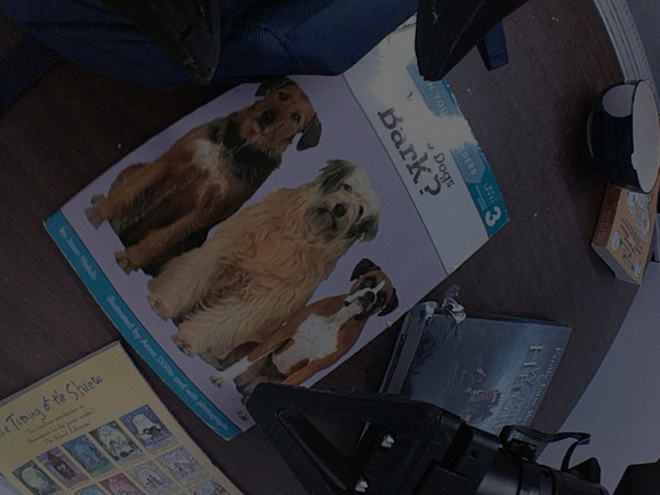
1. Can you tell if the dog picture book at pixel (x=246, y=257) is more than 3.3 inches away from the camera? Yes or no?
Yes
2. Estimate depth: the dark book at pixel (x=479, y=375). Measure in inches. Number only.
9.4
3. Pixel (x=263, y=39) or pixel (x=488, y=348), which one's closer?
pixel (x=263, y=39)
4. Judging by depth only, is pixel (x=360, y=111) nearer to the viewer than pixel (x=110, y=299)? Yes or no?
No
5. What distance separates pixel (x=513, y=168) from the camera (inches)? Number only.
9.2
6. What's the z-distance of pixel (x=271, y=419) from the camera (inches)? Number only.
5.6
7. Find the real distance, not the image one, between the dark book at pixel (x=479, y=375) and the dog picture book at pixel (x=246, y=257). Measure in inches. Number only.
7.7
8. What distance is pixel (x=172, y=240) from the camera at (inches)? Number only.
6.0
